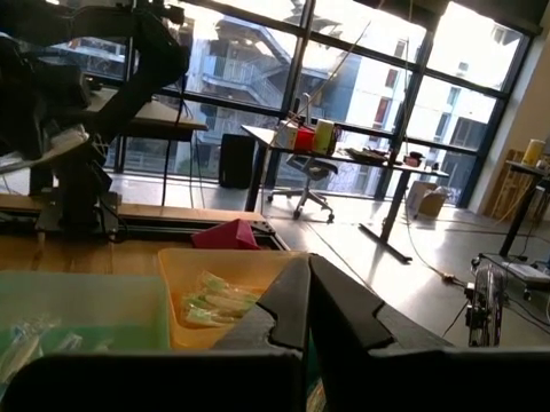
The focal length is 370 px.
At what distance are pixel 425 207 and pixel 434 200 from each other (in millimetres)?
137

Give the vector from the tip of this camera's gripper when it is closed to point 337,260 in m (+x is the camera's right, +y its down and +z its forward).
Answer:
(0.470, 0.401, 2.751)

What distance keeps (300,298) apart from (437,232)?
4.293 meters

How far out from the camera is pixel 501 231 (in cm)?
463.1

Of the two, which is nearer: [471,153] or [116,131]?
[116,131]

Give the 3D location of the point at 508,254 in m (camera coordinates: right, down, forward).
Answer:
(2.271, 0.475, 3.570)

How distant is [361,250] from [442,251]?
93.7cm

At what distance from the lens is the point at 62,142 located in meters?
0.500

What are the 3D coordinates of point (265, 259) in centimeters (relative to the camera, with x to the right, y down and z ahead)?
(-1.6, 8.7, 60.9)

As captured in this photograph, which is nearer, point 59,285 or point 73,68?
point 59,285

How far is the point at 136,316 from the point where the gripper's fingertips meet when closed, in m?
0.385

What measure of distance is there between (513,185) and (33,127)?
549.8cm

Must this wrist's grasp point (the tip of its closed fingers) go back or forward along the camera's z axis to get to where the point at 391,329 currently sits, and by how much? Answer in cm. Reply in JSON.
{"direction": "back", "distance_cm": 4.6}

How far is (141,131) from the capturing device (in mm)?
1129

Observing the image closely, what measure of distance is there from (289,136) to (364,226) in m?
1.612

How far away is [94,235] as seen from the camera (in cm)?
63.7

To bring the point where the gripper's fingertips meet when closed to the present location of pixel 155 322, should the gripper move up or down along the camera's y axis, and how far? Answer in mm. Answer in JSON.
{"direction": "down", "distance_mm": 120}

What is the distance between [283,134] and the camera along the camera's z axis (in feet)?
7.929

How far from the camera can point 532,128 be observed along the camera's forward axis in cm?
446.8

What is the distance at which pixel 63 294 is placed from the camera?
407mm

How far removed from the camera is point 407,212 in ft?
13.528

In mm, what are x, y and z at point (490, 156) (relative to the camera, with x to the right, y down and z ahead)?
(2768, -639, 4704)

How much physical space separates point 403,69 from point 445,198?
156.5cm

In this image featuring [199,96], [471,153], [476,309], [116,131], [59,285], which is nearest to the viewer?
[59,285]

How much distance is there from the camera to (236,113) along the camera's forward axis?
3.579 metres

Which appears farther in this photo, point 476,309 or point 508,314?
point 508,314

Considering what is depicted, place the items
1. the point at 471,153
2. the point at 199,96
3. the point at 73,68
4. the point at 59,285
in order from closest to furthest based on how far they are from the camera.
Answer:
the point at 59,285 < the point at 73,68 < the point at 199,96 < the point at 471,153
